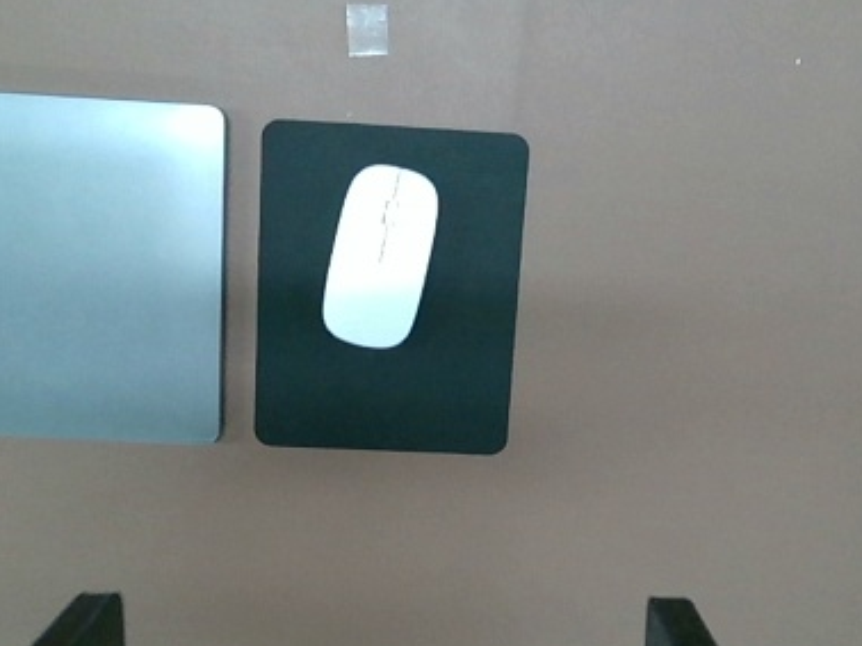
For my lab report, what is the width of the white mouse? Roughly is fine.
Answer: 57 millimetres
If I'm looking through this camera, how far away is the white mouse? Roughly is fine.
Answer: 528 millimetres
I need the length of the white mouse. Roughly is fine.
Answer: 111 millimetres
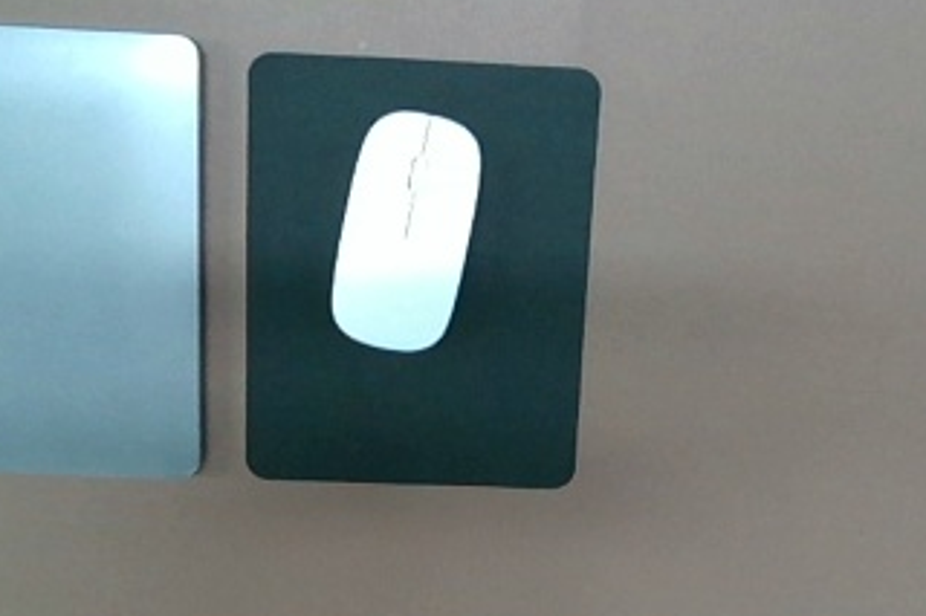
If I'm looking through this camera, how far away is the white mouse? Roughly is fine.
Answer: 511 millimetres
